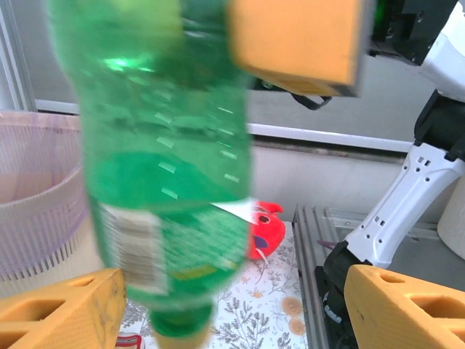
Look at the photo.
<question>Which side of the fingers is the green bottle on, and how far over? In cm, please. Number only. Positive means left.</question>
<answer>2.3</answer>
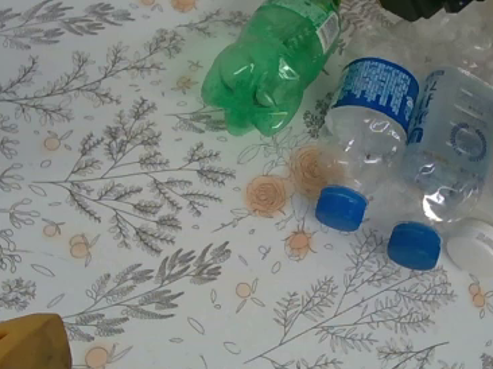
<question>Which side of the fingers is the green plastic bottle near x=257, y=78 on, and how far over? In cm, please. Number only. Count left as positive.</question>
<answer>2.0</answer>
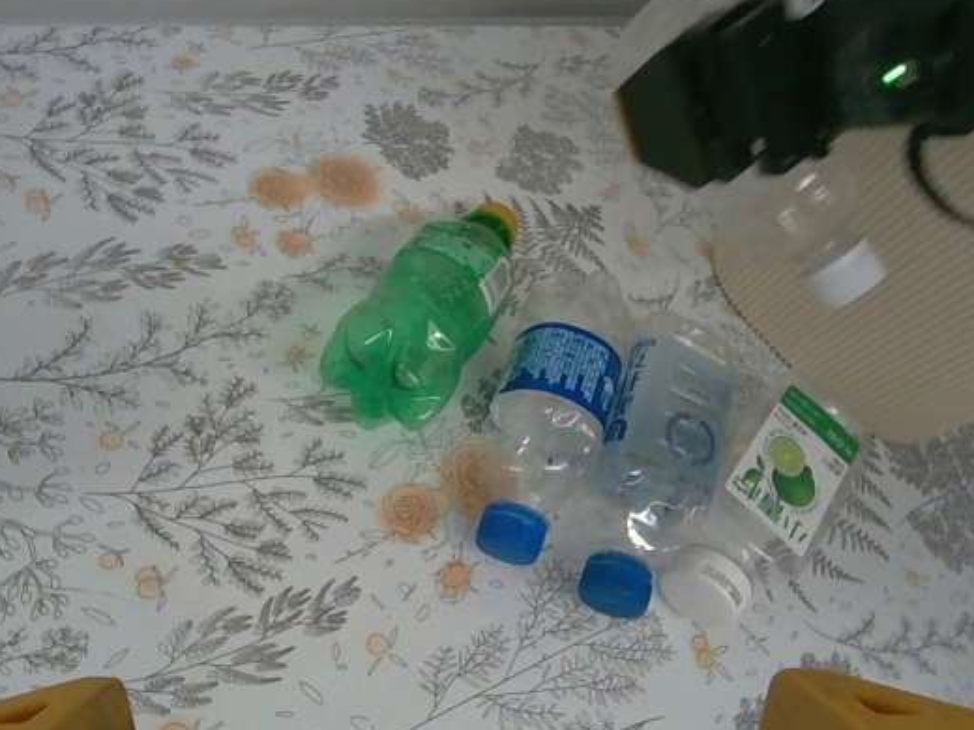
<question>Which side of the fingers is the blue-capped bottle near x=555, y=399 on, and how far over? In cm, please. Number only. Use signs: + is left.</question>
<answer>-5.3</answer>
